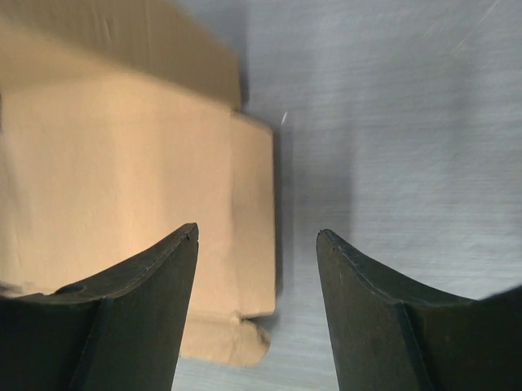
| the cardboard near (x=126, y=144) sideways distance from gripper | left by 9.1 centimeters |
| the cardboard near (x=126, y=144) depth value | 21.9 centimeters |
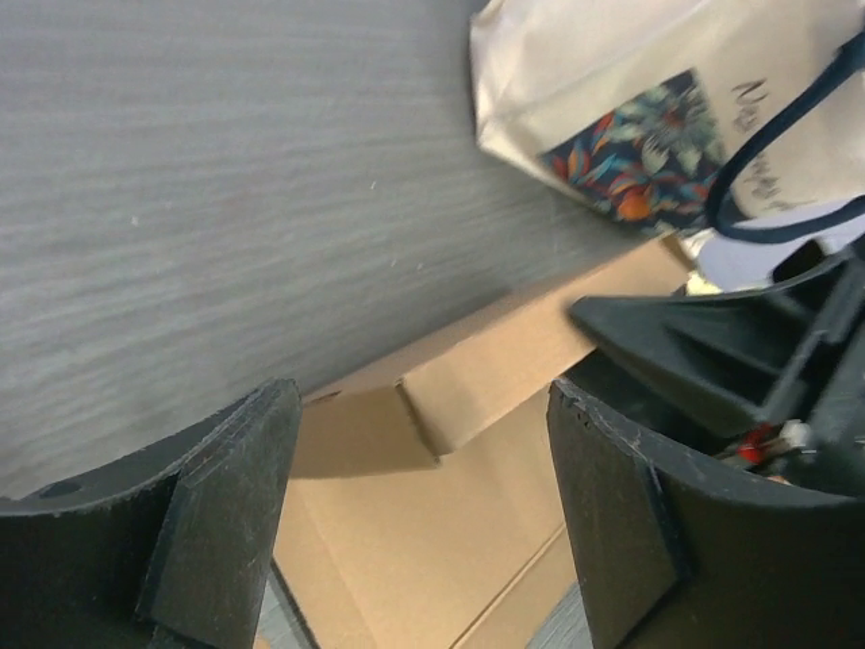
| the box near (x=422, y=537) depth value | 30.4 centimeters |
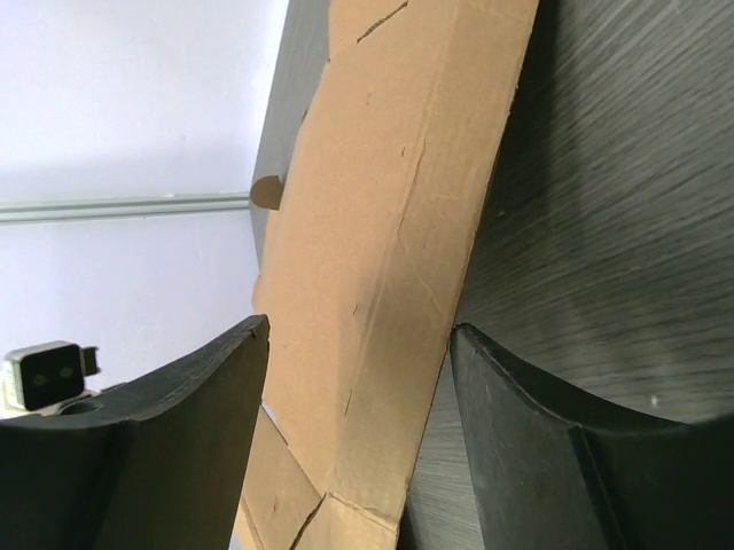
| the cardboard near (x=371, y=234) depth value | 17.8 centimeters |
